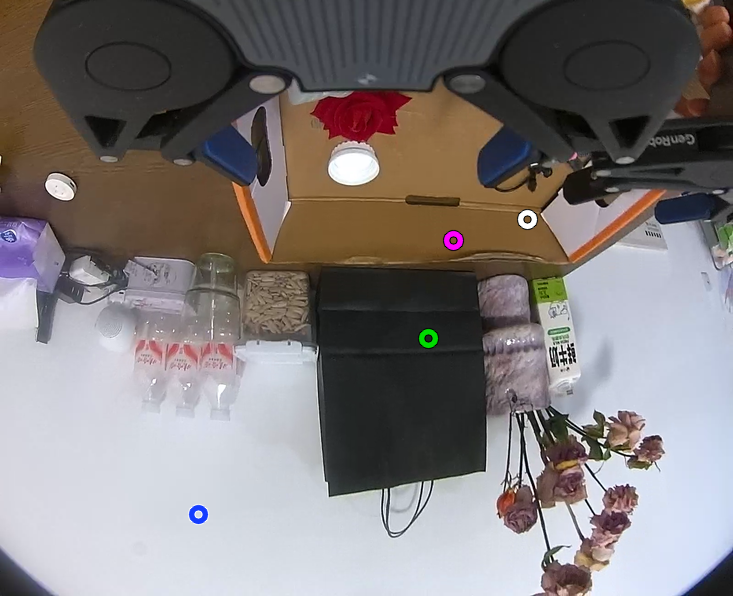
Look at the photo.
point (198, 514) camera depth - 0.405 m
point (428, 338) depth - 0.495 m
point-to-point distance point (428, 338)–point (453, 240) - 0.210 m
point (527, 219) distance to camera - 0.357 m
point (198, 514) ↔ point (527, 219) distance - 0.664 m
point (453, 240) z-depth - 0.333 m
